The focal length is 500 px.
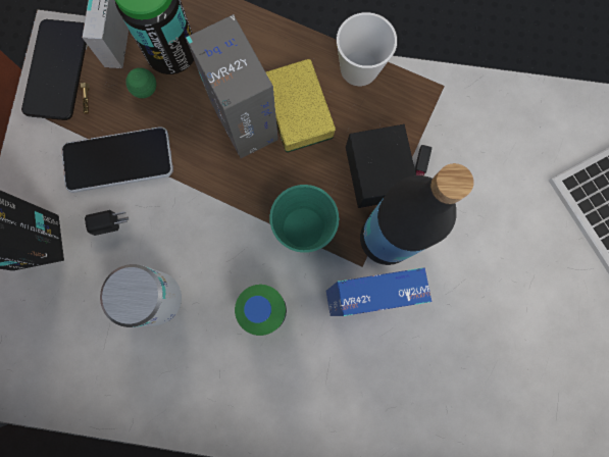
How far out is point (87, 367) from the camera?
666 millimetres

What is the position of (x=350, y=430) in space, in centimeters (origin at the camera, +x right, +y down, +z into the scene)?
(6.0, 26.7, 66.0)

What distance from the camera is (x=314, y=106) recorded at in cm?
70.1

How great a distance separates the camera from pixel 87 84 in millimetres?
726

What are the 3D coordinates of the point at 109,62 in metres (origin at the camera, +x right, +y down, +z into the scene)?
(-0.288, -0.245, 0.725)

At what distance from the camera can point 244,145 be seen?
2.227 ft

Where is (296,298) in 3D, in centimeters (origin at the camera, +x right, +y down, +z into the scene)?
(-1.2, 9.6, 68.8)

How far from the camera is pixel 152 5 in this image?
592 millimetres

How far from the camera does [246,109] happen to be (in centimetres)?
57.8

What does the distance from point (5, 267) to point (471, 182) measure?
1.960 ft

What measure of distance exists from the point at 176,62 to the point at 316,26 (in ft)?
3.914

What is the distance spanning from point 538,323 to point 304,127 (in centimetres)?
41.8

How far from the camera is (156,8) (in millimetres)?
593

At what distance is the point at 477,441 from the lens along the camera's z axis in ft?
2.171

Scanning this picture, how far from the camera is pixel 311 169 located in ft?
2.364
